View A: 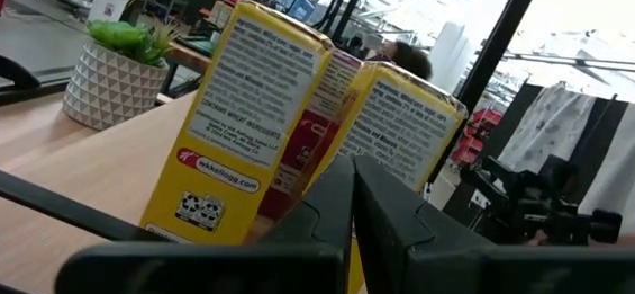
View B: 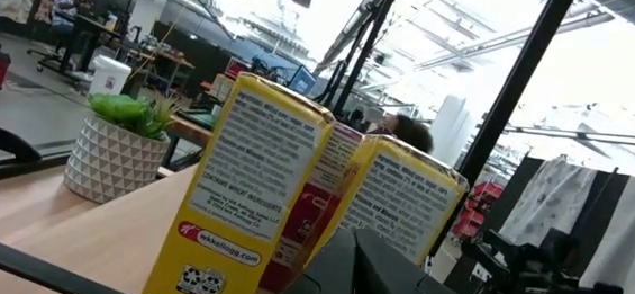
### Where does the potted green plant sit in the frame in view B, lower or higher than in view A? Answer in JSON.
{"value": "lower"}

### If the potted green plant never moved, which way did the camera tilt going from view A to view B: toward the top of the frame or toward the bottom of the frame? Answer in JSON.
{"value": "toward the top of the frame"}

